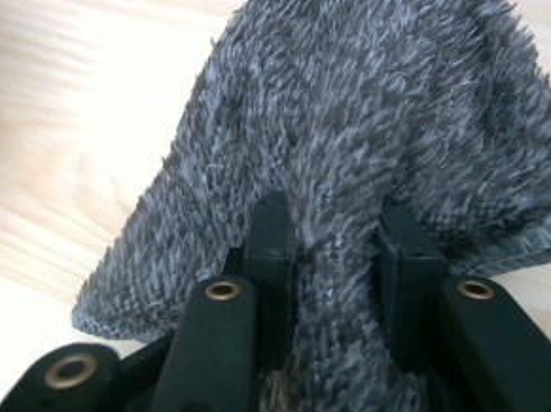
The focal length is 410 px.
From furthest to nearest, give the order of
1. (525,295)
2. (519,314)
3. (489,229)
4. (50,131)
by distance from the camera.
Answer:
(50,131) > (525,295) > (489,229) > (519,314)

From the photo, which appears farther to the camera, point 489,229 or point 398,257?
point 489,229

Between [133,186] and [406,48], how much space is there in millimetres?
106

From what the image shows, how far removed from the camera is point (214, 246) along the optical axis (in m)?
0.105

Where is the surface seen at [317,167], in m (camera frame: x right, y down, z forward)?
(0.009, -0.009, 0.091)

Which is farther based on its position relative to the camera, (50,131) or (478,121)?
(50,131)

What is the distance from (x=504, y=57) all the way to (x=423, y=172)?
4.0cm

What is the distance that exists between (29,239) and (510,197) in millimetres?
154

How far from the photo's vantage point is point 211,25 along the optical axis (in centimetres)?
18.1

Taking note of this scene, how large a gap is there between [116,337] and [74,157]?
0.271 ft

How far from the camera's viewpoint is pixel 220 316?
6.5cm

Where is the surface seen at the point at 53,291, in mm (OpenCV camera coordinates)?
(-74, 29, 141)

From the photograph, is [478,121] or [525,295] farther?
[525,295]

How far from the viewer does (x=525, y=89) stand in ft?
0.331

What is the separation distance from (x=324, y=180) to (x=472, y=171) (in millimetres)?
41

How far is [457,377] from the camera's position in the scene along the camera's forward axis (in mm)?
65

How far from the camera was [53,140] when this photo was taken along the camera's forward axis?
0.537ft

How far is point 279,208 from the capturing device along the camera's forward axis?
3.67 inches

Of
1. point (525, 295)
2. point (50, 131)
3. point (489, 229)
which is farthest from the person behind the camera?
point (50, 131)

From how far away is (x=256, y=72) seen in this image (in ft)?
0.360

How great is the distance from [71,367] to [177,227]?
1.94 inches

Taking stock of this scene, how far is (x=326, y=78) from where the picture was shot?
98 mm

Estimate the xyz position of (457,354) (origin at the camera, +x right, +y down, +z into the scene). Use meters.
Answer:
(0.027, 0.022, 0.060)
